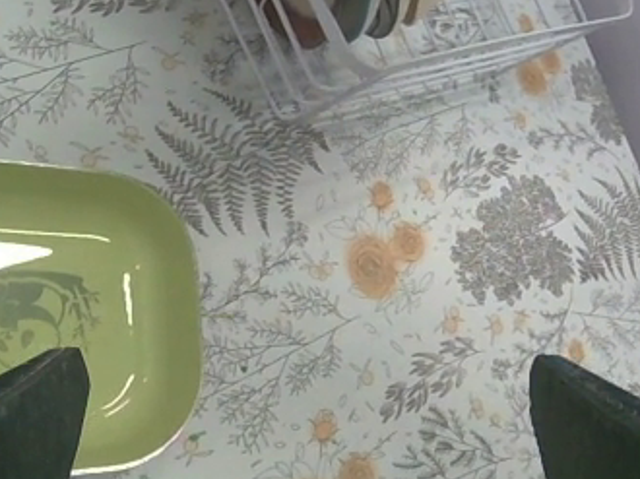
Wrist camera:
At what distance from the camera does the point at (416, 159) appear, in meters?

0.579 meters.

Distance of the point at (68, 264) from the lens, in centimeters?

38.9 centimeters.

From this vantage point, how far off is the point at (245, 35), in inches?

20.4 inches.

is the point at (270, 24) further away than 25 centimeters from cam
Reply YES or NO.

YES.

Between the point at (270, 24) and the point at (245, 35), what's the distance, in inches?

0.8 inches.

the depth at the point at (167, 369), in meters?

0.390 meters.

